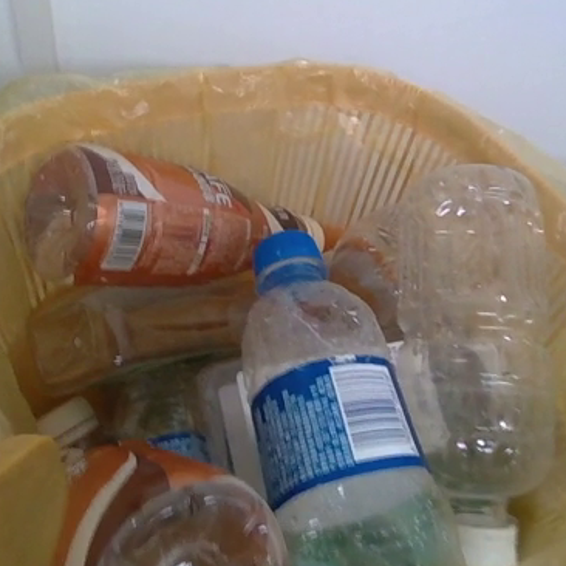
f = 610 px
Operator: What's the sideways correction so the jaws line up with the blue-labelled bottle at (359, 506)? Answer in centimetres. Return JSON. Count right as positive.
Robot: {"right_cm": 1.2}
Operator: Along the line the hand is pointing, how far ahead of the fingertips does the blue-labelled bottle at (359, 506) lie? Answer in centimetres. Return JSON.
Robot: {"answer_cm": 5.8}
